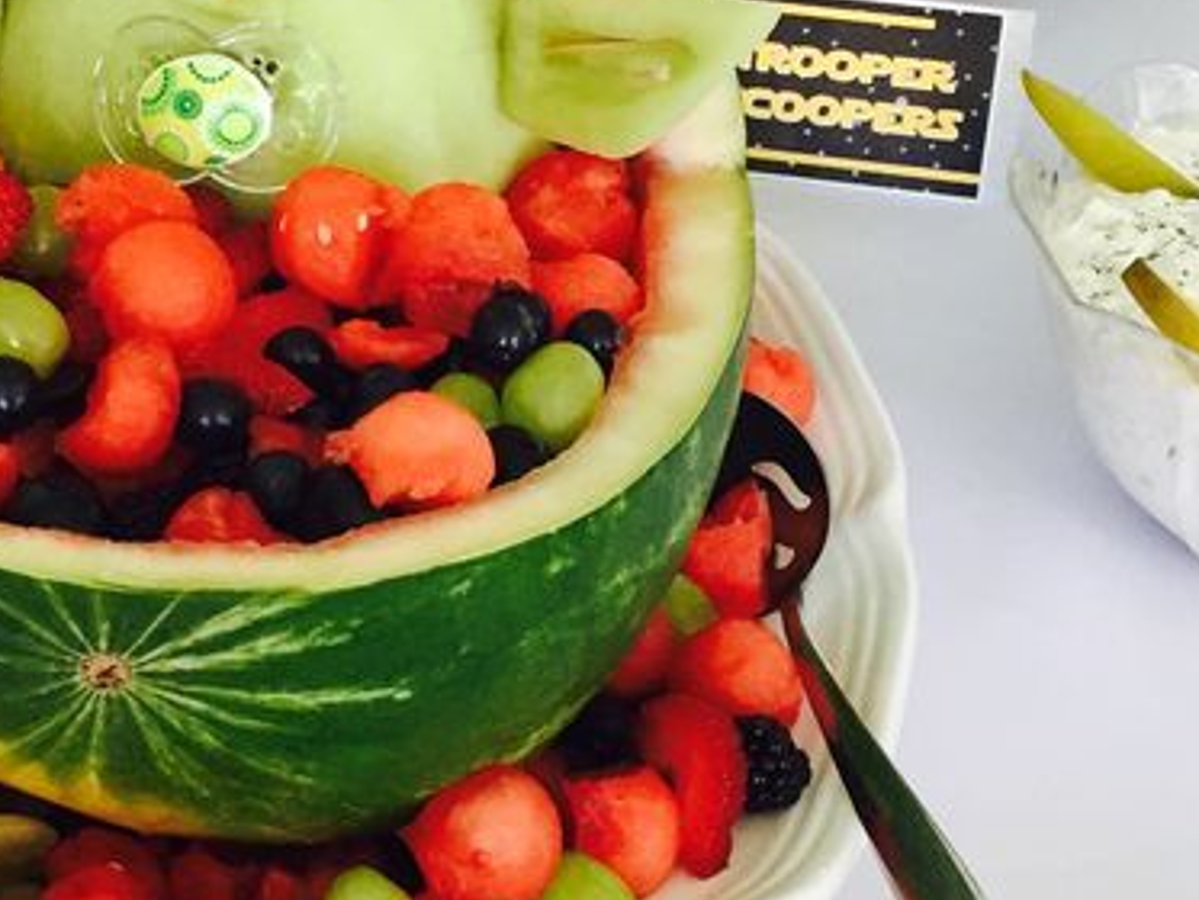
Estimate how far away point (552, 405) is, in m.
0.691
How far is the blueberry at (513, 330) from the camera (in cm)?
69.9
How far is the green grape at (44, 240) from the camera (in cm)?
75.7
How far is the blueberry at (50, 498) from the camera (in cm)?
66.4
